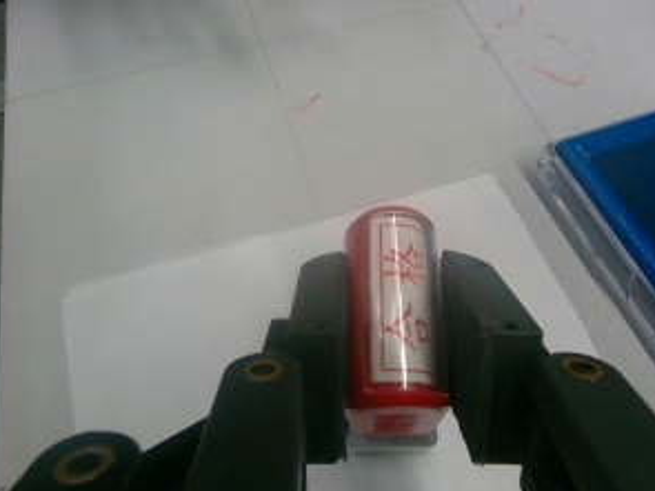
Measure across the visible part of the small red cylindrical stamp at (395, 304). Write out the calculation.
Physical span ~ 4.6 cm
Endpoints: (394, 207), (397, 434)
Span in pixels = sqrt((397 - 394)**2 + (434 - 207)**2) = 227 px
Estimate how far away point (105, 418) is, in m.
0.134
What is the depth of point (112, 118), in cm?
18.8
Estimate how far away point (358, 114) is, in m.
0.189
